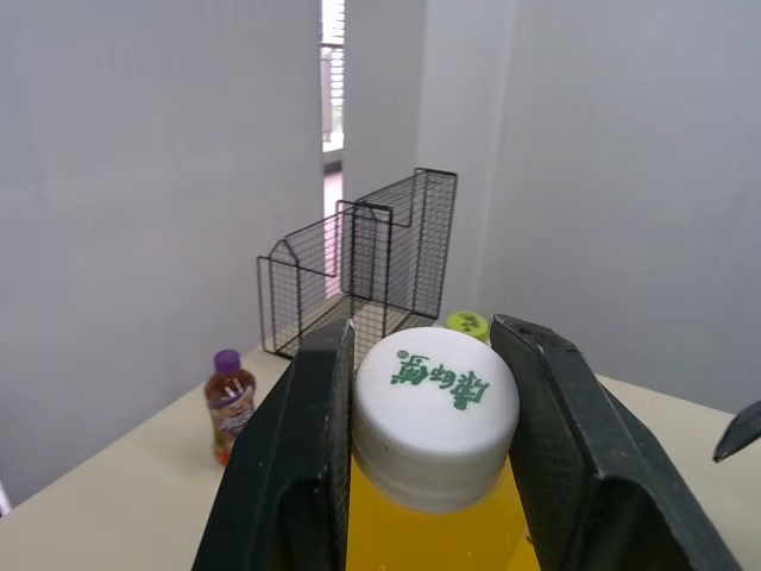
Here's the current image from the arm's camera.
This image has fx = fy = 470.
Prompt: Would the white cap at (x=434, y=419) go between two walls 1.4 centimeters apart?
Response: No.

